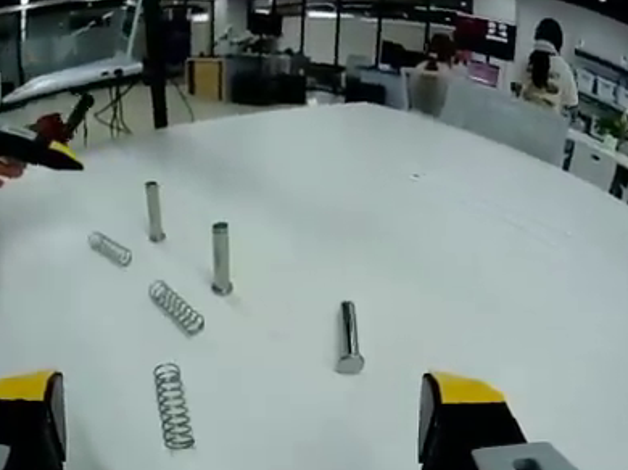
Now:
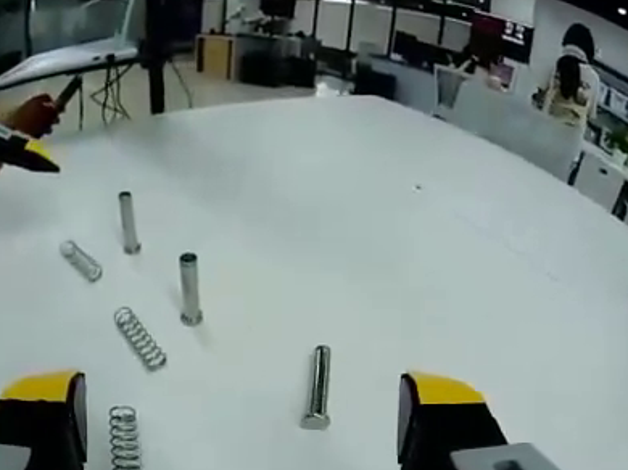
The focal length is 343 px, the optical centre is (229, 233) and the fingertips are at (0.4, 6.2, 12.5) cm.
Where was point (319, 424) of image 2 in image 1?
[353, 365]
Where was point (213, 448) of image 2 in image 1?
[256, 397]
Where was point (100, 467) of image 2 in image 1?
[142, 428]
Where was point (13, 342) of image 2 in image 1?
[47, 323]
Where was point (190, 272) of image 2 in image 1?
[222, 241]
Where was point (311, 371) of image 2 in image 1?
[340, 324]
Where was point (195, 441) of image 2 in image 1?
[238, 393]
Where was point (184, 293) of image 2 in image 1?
[215, 264]
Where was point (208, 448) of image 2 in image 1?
[251, 397]
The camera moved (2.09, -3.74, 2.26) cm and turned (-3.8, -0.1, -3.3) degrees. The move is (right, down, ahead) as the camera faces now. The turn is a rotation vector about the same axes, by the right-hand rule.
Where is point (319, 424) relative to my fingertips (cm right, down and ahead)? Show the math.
Match in image 1: (353, 365)
Lens distortion: too large to triangulate
Estimated depth ≈ 17.4 cm
Right of the camera ≈ 5.3 cm
Down from the camera ≈ 11.2 cm
Offset = (right, down, depth) - fingertips = (5.3, 11.2, 17.4) - (0.4, 6.2, 12.5) = (4.9, 5.0, 4.9) cm
Between the fingers? no
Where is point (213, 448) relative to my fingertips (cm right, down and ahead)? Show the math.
Match in image 1: (256, 397)
Lens distortion: too large to triangulate
Estimated depth ≈ 16.6 cm
Right of the camera ≈ -0.9 cm
Down from the camera ≈ 12.2 cm
Offset = (right, down, depth) - fingertips = (-0.9, 12.2, 16.6) - (0.4, 6.2, 12.5) = (-1.3, 6.0, 4.1) cm
Between the fingers? no
